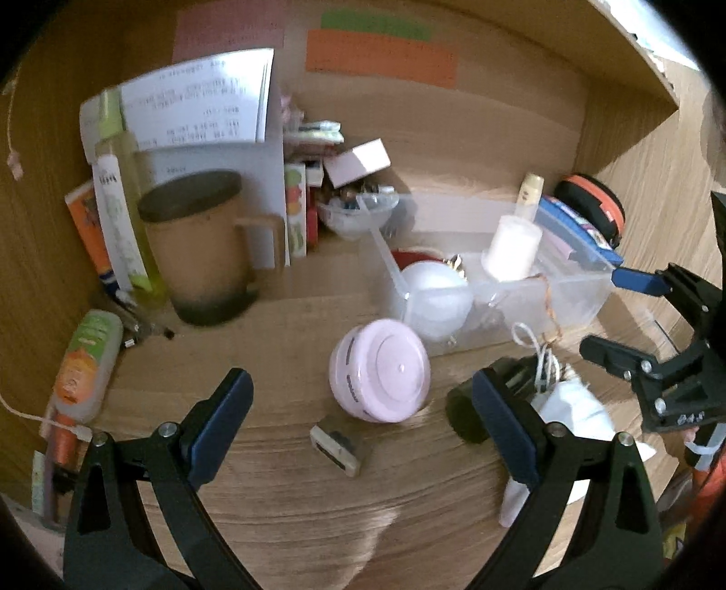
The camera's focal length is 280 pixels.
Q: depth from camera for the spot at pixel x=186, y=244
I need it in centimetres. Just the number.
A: 16.4
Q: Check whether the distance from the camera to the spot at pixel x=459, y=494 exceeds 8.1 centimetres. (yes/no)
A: yes
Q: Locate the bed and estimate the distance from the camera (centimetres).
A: not visible
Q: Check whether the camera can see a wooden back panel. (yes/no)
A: yes
